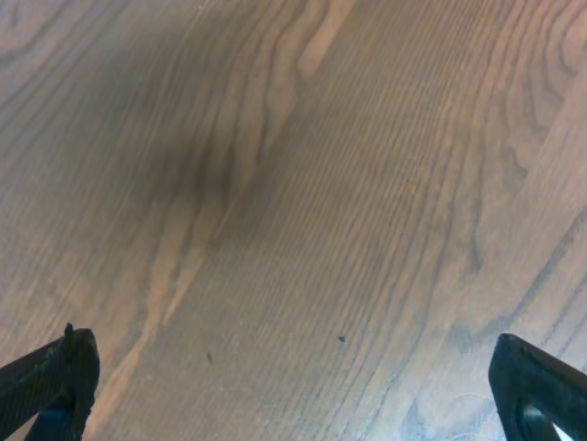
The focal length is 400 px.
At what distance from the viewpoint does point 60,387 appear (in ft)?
0.27

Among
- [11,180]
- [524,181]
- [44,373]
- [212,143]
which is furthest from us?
[11,180]

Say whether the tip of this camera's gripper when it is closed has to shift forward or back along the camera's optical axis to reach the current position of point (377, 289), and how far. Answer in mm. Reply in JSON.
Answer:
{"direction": "forward", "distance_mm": 191}

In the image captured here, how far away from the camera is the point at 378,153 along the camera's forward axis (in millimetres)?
305

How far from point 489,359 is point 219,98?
0.936 feet

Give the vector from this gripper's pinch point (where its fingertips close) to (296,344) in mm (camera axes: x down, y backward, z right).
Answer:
(55, -191, 2)

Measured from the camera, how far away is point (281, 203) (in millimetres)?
308

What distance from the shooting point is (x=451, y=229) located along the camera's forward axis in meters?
0.29

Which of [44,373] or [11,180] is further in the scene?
[11,180]

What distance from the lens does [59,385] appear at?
0.264 ft

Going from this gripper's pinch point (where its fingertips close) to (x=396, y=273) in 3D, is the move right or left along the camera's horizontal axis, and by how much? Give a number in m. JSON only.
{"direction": "right", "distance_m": 0.075}

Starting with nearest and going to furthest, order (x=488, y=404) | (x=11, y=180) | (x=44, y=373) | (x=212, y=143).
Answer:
(x=44, y=373) < (x=488, y=404) < (x=212, y=143) < (x=11, y=180)

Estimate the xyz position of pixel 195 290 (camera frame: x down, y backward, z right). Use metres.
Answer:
(0.054, -0.305, -0.075)

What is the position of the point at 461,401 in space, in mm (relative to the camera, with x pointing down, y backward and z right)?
(121, -264, 112)

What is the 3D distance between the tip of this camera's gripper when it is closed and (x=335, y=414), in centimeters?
20.6

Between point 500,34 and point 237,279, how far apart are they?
0.922 ft

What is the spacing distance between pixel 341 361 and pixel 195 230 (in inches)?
5.85

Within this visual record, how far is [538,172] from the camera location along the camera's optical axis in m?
0.29

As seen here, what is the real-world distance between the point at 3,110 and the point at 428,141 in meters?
0.38

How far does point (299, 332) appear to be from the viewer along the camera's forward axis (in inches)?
11.32

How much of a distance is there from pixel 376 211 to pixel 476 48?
0.504ft

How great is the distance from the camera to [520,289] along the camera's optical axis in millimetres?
272

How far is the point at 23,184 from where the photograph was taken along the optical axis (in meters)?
0.35

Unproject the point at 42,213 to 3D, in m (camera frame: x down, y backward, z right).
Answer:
(-0.006, -0.337, -0.215)

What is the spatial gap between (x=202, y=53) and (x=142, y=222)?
6.13 inches

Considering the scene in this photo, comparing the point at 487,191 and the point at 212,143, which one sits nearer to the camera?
the point at 487,191
